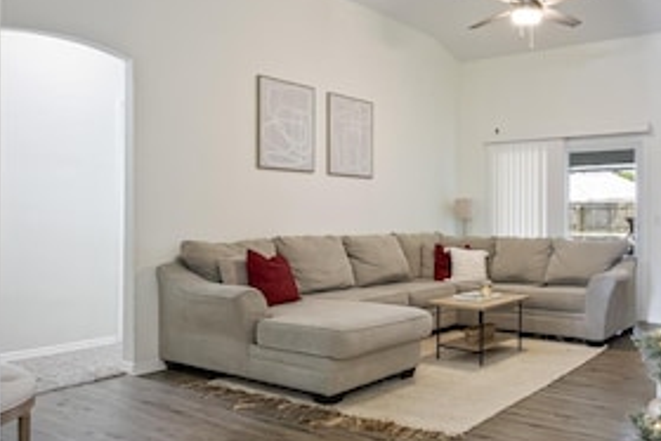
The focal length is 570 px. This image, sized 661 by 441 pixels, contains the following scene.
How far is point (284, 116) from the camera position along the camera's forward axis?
17.6 ft

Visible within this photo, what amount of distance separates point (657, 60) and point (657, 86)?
10.9 inches

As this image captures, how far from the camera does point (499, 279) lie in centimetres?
575

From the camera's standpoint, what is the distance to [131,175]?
4.45 m

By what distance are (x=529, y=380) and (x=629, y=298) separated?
1.94 meters

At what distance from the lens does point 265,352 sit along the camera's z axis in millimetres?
3786

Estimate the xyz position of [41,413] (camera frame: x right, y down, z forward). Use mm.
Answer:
(-1507, 1076, 3667)

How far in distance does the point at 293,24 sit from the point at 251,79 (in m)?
0.73

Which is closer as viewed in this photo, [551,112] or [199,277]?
[199,277]

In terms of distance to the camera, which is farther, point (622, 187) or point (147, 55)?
point (622, 187)

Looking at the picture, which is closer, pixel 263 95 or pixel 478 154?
pixel 263 95

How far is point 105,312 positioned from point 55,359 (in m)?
0.70

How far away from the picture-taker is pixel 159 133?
458cm

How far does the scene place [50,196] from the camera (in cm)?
549

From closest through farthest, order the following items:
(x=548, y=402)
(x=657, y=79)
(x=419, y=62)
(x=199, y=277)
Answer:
(x=548, y=402) → (x=199, y=277) → (x=657, y=79) → (x=419, y=62)

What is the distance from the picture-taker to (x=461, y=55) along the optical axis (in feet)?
23.1

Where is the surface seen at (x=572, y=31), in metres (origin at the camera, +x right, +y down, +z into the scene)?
(2.71, -2.11, 5.87)

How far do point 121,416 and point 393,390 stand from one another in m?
1.51

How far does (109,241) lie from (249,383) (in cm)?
244

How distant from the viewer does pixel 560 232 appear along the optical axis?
6.30 m

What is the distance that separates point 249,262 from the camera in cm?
435

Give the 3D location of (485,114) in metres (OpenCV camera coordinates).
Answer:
(2.02, -1.36, 6.98)

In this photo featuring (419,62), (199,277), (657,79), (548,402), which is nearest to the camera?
(548,402)
